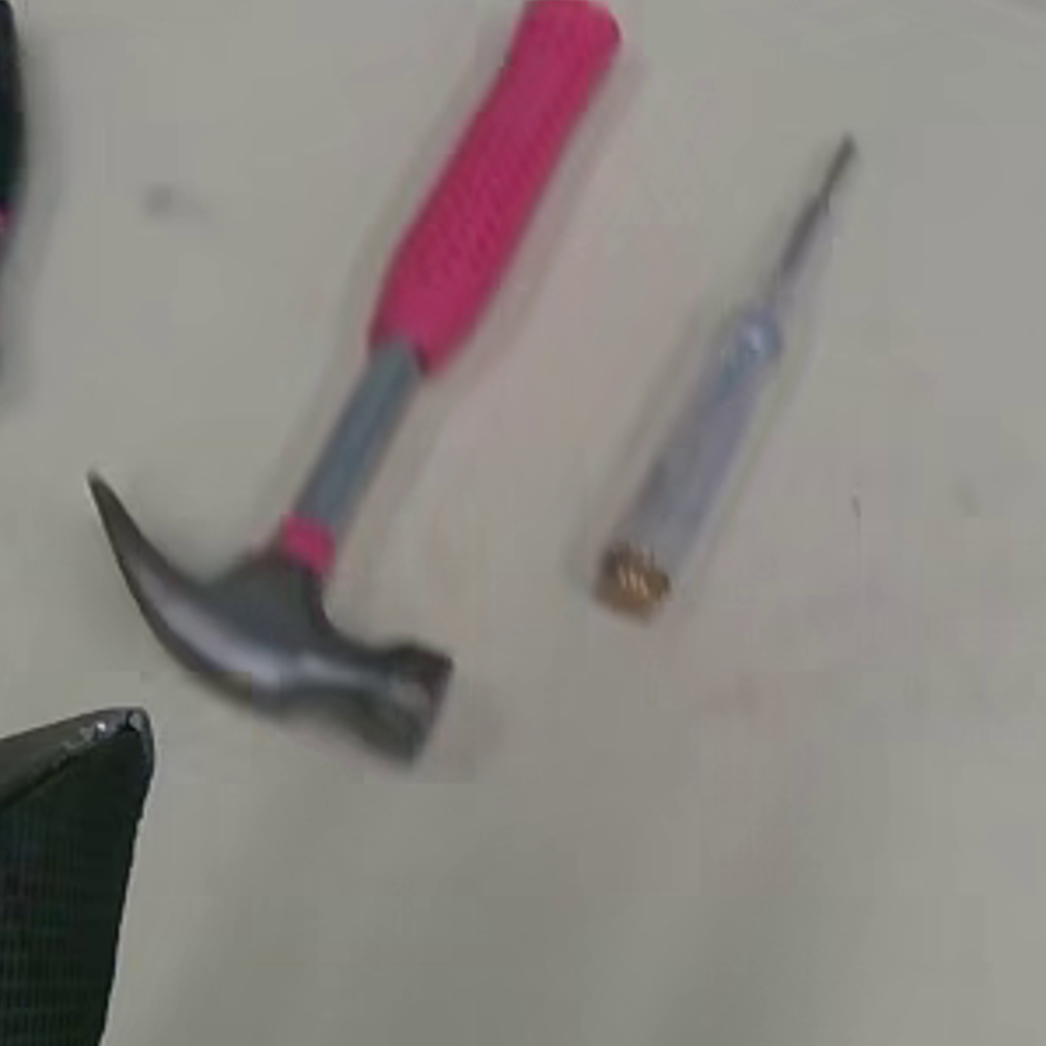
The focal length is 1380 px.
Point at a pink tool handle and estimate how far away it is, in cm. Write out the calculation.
Location: (456, 250)
Endpoints: (454, 157), (537, 201)
Size in the image = sqrt((537 - 454)^2 + (201 - 157)^2) = 94 px
True size: about 1.9 cm
Distance from the camera = focal length * true size / size in the image = 1380 * 1.9 / 94 = 27.9 cm
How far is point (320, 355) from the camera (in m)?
0.274
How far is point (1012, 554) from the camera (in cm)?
26.8
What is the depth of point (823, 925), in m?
0.232
